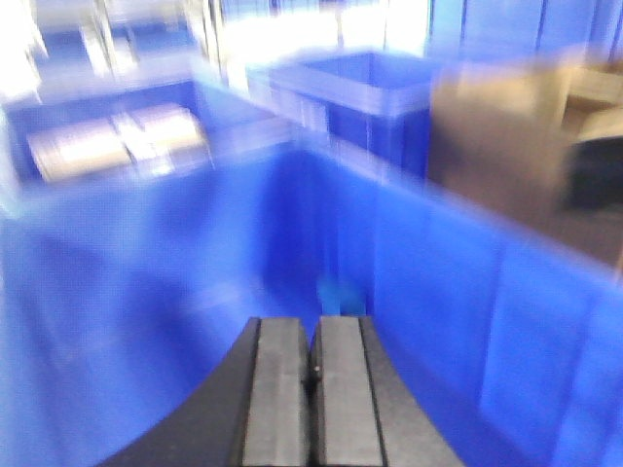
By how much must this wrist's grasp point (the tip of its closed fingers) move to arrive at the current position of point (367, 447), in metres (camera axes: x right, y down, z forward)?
(0.010, 0.006, -0.046)

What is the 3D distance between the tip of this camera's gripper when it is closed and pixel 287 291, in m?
0.443

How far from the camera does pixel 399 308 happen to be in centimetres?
45.6

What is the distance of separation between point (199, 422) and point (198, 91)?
32.74 inches

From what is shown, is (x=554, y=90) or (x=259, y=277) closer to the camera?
(x=259, y=277)

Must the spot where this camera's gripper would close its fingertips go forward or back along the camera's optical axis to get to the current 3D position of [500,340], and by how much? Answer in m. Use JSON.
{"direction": "forward", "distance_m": 0.233}

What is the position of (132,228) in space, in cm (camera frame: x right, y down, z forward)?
(-15.9, 1.5, 46.5)

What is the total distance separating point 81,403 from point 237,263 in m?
0.200

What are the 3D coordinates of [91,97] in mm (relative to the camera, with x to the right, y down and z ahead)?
(-346, -194, 813)

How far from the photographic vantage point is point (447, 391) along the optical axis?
42.0 centimetres

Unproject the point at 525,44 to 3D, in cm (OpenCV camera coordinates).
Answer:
(42.7, -31.8, 91.0)

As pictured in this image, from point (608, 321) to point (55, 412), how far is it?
44.0cm

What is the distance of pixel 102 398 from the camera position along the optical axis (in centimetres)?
44.9

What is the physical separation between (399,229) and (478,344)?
113 mm

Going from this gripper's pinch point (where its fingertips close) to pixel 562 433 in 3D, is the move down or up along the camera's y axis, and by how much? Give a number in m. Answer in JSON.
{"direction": "down", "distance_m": 0.119}

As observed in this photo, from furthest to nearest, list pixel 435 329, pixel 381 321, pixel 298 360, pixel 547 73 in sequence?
1. pixel 547 73
2. pixel 381 321
3. pixel 435 329
4. pixel 298 360

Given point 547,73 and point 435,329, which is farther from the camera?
point 547,73

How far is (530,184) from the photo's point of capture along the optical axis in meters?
0.508

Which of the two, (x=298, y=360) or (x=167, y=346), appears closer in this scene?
(x=298, y=360)

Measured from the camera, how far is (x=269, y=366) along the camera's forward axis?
3.71 inches

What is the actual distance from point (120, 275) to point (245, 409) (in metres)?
0.427

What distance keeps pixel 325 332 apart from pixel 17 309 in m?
0.405

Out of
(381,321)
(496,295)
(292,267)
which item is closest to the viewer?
(496,295)

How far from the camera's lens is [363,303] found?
511 millimetres

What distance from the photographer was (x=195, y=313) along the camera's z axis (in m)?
0.532

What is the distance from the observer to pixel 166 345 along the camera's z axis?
0.503 meters

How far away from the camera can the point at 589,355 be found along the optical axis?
0.295 m
